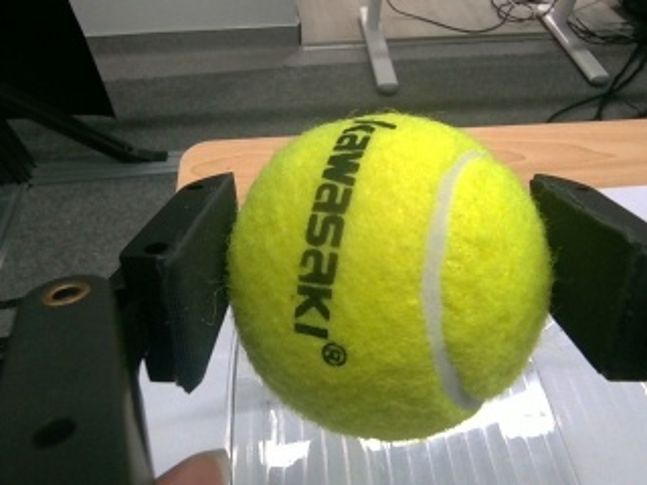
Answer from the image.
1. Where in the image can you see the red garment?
This image doesn't seem to have a red garment in it.
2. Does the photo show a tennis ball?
Yes.
